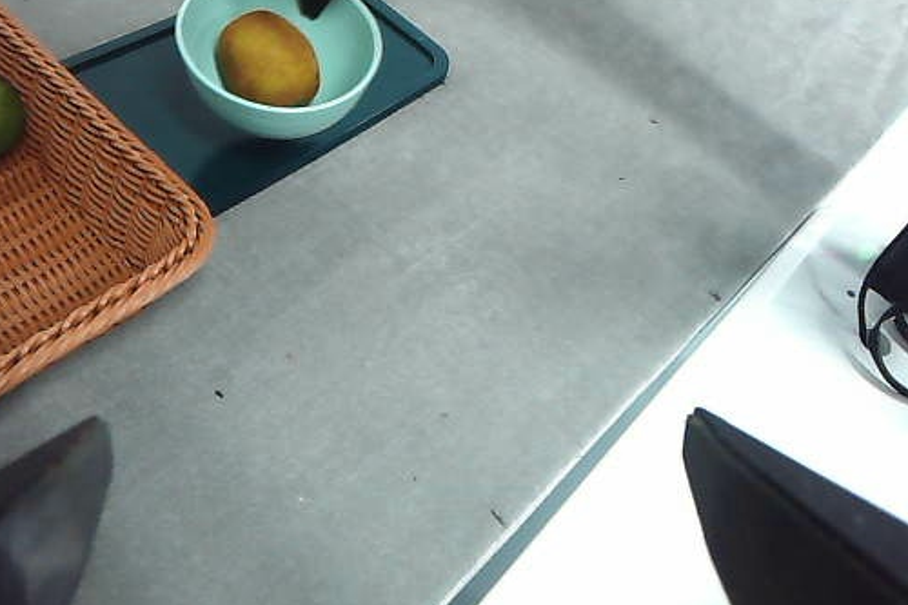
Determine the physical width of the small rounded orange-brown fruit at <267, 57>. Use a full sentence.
Width-wise, the small rounded orange-brown fruit at <267, 57> comes in at 6.4 cm.
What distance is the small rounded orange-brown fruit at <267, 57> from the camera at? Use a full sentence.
Looking through the camera, the small rounded orange-brown fruit at <267, 57> is about 52.6 cm away.
